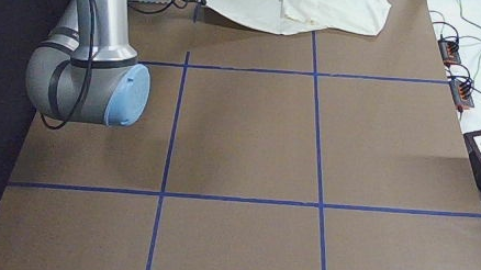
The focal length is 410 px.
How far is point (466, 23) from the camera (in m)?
1.50
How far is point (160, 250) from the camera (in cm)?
94.3
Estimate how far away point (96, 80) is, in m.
0.69
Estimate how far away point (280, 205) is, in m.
1.00
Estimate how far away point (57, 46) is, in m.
0.78
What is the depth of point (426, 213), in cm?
99.2
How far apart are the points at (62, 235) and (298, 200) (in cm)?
57.3
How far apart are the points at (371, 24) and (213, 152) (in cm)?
67.9
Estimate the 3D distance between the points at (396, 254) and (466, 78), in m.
0.65
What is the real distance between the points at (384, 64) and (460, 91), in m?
0.26
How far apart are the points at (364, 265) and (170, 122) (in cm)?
60.3
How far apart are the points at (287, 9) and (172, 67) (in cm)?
43.5
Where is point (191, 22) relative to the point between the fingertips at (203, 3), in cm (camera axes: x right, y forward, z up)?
-4.7, 7.6, -4.8
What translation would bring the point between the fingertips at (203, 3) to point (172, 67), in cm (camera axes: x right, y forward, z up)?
-9.2, -3.1, -20.2
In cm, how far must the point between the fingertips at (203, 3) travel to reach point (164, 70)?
24.5
